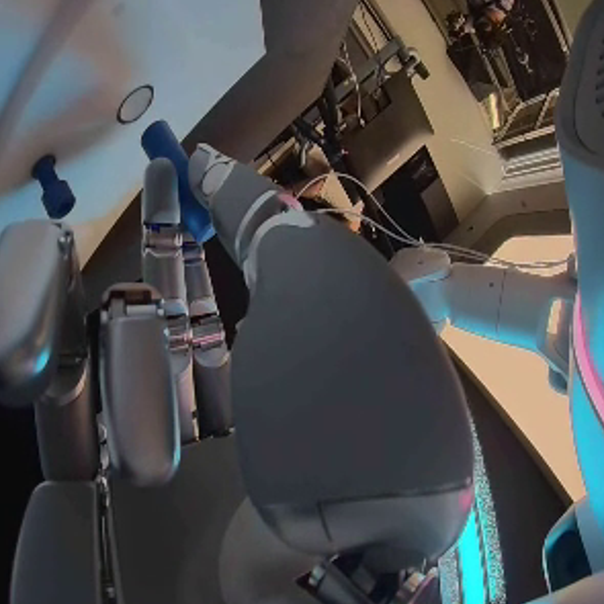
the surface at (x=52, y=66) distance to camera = 0.048 m
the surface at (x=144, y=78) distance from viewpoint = 0.095 m
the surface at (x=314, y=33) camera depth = 0.233 m
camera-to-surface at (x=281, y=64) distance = 0.242 m
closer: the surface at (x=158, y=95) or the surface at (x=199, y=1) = the surface at (x=199, y=1)
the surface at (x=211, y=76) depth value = 0.153 m
